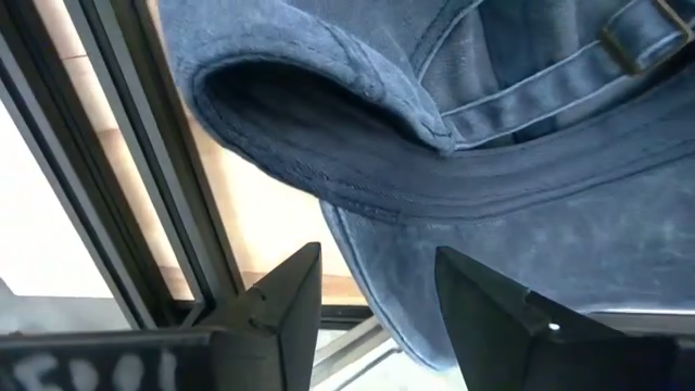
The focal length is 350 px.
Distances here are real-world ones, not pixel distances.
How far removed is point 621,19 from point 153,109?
0.191 m

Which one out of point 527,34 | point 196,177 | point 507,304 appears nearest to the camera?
point 507,304

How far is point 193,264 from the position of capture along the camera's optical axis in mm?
203

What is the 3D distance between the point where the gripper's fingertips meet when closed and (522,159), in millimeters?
85

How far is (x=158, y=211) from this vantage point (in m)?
0.184

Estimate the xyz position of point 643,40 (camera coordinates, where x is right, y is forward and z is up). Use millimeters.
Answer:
(104, 123, 56)

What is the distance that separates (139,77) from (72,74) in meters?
0.034

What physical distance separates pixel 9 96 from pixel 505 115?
217mm

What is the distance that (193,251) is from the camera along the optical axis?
199 mm

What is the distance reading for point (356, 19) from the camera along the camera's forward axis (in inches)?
5.15

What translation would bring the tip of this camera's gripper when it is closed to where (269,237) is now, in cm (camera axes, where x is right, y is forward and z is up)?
(-5.7, 9.5, -0.4)

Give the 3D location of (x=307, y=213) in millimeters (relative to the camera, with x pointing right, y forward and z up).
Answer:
(-23, 193, -8)

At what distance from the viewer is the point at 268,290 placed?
0.242 feet

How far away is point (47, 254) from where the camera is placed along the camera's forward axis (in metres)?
0.222

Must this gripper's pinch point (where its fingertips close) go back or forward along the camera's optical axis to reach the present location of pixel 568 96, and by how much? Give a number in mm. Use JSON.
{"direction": "forward", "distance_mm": 30}

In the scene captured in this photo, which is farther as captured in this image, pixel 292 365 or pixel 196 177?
pixel 196 177

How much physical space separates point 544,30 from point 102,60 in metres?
0.178

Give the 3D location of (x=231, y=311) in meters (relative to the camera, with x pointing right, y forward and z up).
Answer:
(-0.022, 0.066, -0.021)

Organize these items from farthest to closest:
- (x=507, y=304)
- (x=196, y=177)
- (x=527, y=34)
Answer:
(x=196, y=177)
(x=527, y=34)
(x=507, y=304)

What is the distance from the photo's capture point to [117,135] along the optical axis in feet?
0.562

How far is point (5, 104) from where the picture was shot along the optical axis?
0.159m

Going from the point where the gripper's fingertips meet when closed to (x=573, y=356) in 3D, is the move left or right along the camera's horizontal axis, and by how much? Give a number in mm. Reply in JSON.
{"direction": "right", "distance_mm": 22}

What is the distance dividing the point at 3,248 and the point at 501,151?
0.998 ft

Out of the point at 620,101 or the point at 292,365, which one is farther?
the point at 620,101

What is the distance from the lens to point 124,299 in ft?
0.695

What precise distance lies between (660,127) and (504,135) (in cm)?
6.4

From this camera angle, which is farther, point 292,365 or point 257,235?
point 257,235
